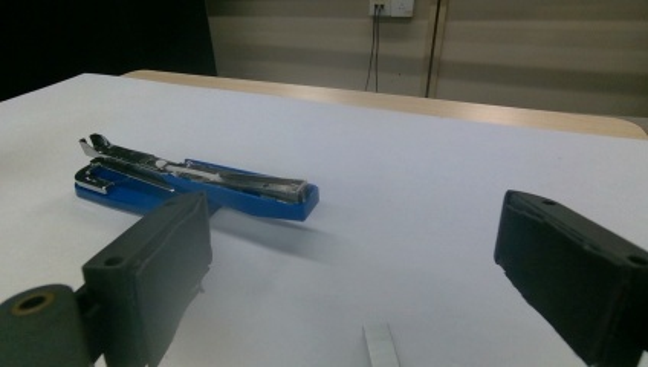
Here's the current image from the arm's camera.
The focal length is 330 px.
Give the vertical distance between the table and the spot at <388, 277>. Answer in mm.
0 mm
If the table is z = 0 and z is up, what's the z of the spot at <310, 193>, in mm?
34 mm
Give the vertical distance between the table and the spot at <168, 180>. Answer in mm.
26 mm
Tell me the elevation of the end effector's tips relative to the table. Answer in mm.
86 mm
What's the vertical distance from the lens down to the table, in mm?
159 mm
